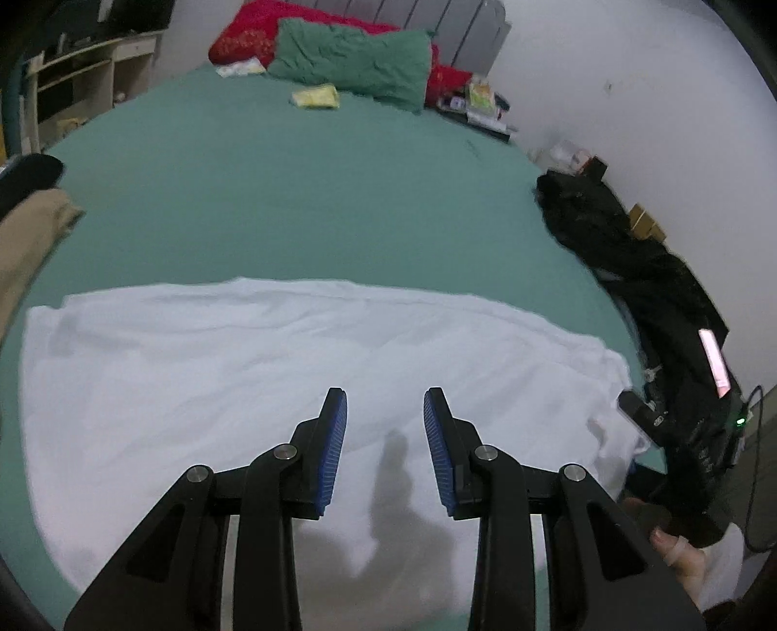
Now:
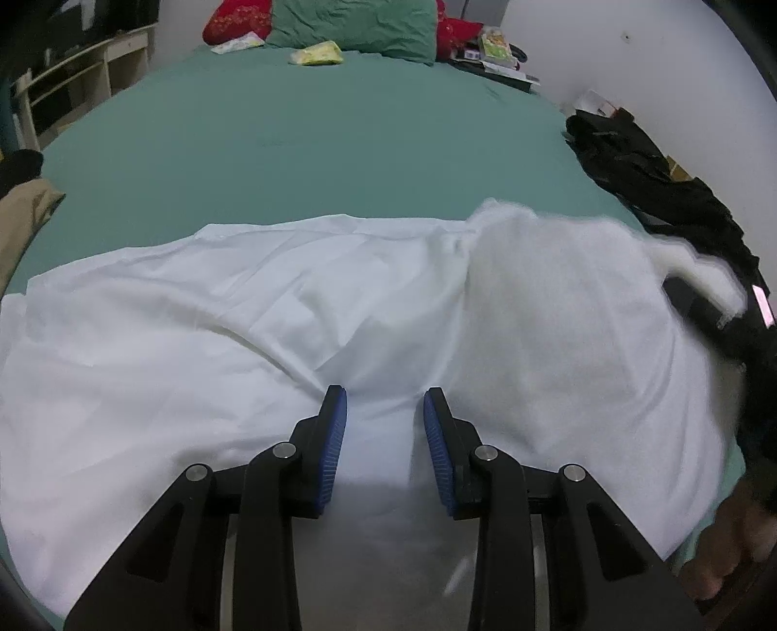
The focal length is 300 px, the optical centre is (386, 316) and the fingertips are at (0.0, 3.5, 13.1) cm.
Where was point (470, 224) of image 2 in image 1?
[453, 295]
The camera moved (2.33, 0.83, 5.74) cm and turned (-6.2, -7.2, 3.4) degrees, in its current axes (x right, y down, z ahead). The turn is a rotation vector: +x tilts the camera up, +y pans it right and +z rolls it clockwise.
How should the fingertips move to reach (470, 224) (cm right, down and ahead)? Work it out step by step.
In image 1: (453, 295)
Lens distortion: too large to triangulate
Depth by eye ≈ 19.5 cm
Right of the camera ≈ 5.8 cm
Down from the camera ≈ -6.4 cm
From the fingertips = (right, down, depth) - fingertips = (5.8, -6.4, 19.5) - (0.0, 3.5, 13.1) = (5.8, -9.9, 6.4) cm
Between the fingers? no
